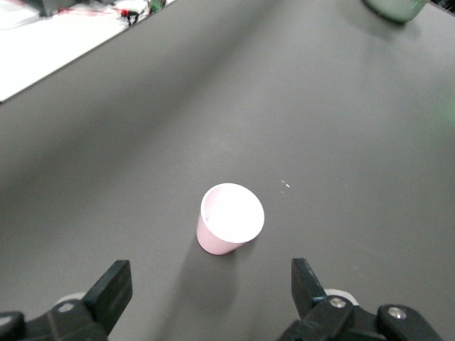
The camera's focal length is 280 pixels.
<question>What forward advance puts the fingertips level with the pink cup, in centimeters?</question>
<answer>21.0</answer>
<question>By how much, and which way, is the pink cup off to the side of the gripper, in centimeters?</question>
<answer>right 1.2</answer>
